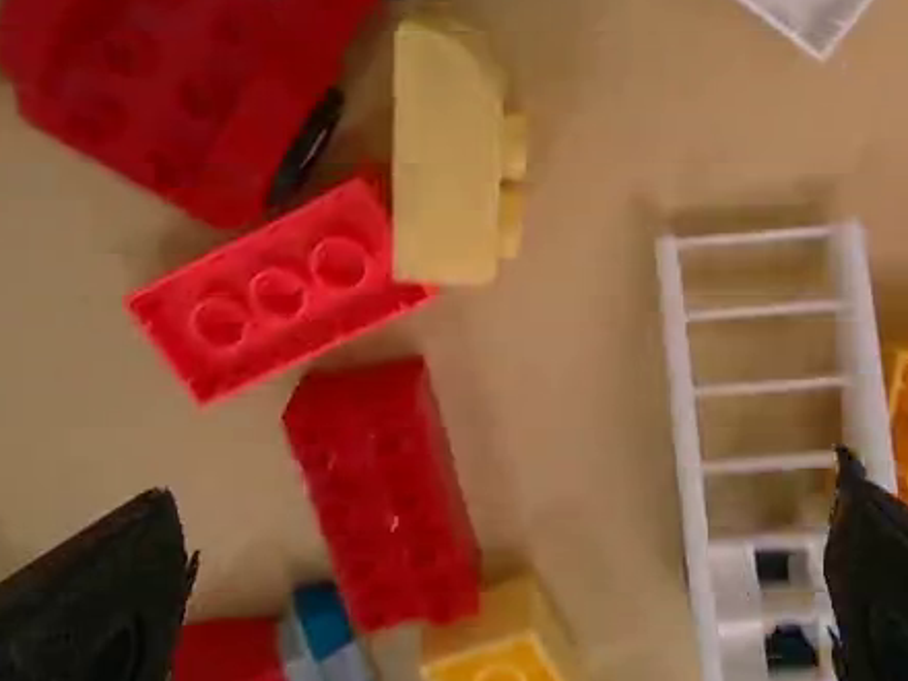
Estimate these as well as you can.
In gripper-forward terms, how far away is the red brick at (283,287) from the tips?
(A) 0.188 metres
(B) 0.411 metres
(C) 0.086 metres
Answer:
(C)
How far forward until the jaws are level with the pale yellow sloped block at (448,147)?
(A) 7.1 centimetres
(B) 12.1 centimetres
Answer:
(A)
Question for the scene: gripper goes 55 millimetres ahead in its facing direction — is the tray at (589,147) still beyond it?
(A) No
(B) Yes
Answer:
(B)
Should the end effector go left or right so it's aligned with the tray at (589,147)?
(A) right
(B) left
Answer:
(A)
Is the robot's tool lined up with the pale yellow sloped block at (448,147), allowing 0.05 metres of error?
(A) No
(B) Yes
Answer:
(B)
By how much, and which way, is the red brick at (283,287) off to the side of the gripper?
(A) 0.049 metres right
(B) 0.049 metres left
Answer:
(B)
